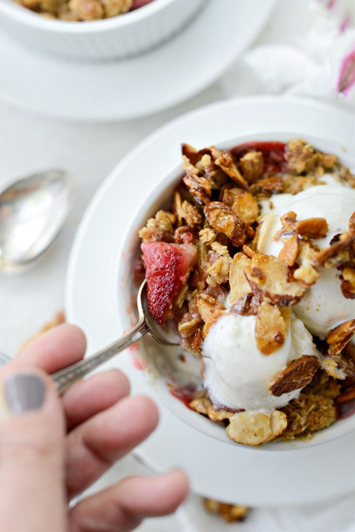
> Grasp planning: width of the scoop of vanilla ice cream seen at [247, 363]?
Options: 7 mm | 12 mm | 22 mm | 40 mm
40 mm
> Quick check: width of the toasted almond slice seen at [272, 280] (millimetres)?
13 mm
> What's the physical length of the toasted almond slice seen at [272, 280] (millimetres)?
21 mm
> The sliced strawberry seen at [165, 274] — how long is it (millimetres)?
28 mm
